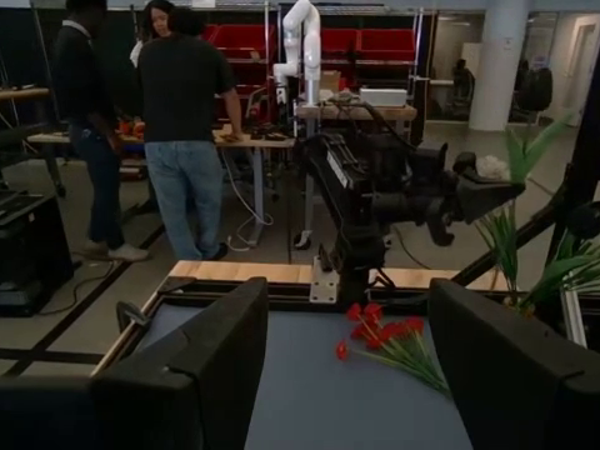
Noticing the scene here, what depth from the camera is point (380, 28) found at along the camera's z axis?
455.7 centimetres

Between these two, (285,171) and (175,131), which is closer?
(175,131)

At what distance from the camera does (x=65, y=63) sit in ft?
7.465

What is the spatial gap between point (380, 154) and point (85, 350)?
1.943 m

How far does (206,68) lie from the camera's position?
2.064 metres

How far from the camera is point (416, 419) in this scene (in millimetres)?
539

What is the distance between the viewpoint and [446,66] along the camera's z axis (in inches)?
187.62

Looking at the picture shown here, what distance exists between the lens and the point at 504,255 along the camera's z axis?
0.631m

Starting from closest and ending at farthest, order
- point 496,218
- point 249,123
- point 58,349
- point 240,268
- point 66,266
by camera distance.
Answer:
point 496,218 → point 240,268 → point 58,349 → point 66,266 → point 249,123

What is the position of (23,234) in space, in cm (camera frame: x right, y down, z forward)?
(-147.0, 5.0, 219.6)

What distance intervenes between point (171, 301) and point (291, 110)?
2.273 meters

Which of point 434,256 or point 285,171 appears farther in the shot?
point 285,171

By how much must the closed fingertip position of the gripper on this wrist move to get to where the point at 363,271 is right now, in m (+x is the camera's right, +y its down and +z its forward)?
(0.102, 0.066, 0.628)

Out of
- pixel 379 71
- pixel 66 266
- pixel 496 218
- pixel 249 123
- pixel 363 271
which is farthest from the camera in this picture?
pixel 379 71

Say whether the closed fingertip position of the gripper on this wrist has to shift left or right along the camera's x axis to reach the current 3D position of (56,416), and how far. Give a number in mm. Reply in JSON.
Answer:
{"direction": "left", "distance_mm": 36}

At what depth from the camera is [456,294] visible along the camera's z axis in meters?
0.091

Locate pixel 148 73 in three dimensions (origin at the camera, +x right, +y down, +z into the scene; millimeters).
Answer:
(-753, -755, 2043)

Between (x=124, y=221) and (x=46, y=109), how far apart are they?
1.271m

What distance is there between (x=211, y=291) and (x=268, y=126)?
2.279m

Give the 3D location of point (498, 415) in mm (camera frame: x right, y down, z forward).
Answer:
(37, 36, 73)

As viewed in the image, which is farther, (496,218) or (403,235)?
(403,235)

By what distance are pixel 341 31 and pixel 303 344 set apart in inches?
179.60

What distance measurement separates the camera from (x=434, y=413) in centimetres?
54.8

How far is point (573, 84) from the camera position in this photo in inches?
184.77

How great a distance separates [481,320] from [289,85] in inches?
113.16

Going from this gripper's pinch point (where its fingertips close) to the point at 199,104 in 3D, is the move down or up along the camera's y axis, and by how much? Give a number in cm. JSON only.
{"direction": "up", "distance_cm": 64.1}

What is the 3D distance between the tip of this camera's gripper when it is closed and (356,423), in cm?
49.5
